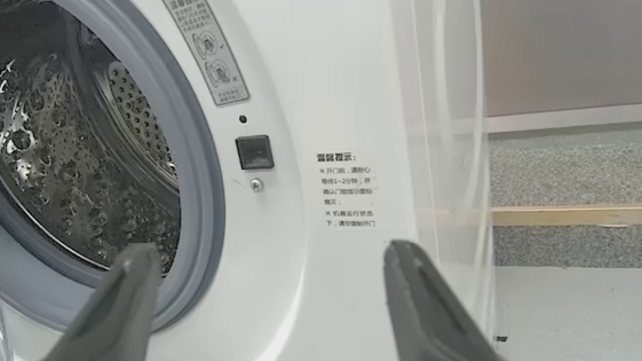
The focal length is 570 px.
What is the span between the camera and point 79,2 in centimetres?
35.0

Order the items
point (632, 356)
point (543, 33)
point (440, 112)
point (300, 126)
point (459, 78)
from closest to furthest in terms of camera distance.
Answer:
point (300, 126), point (440, 112), point (459, 78), point (632, 356), point (543, 33)

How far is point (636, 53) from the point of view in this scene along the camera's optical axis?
1.151 meters

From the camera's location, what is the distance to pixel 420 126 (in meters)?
0.339

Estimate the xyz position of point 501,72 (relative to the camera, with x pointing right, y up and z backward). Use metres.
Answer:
(0.376, 0.227, -1.226)

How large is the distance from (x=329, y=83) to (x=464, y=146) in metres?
0.253

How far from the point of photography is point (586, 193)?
1.010 m

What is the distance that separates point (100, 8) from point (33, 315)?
1.012 ft

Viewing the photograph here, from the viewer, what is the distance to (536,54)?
3.916ft

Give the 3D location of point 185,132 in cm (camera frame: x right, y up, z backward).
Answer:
(-9.1, 3.2, -36.8)

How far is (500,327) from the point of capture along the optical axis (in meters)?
0.905

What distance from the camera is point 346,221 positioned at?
1.125 ft

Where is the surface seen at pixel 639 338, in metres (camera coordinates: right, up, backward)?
(0.452, -0.226, -0.845)

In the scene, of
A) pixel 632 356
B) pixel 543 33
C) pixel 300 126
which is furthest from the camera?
pixel 543 33

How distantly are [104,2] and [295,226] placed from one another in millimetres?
189

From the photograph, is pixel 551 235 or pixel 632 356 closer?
pixel 632 356

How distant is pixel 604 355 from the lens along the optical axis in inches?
32.46

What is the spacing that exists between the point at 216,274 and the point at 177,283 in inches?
1.47

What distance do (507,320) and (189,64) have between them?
0.740 metres

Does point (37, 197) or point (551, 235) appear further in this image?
point (551, 235)

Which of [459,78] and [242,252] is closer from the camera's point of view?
[242,252]

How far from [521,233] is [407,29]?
773 millimetres

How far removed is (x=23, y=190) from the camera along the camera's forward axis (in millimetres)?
576
